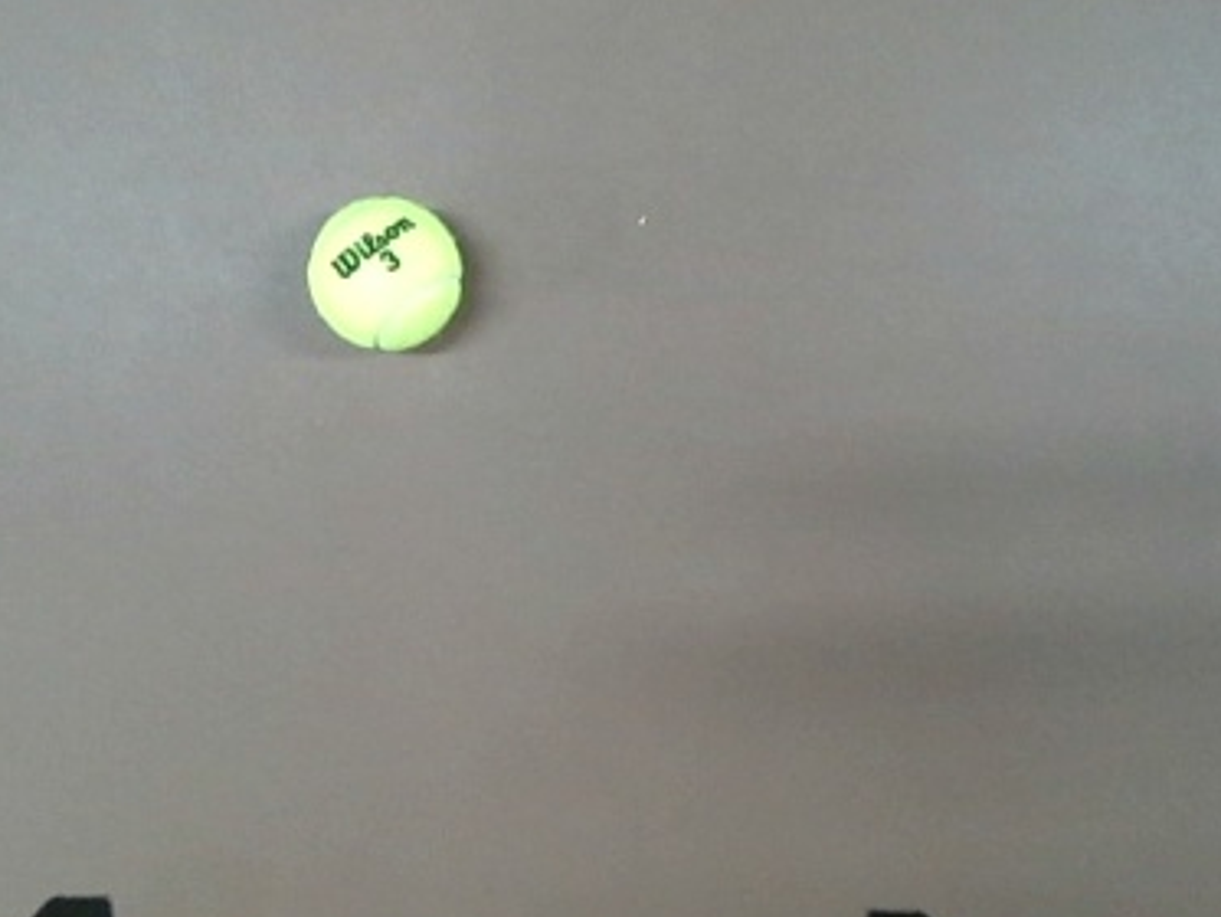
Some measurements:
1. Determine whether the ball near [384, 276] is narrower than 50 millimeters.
Nope
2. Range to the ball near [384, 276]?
About 0.549 meters
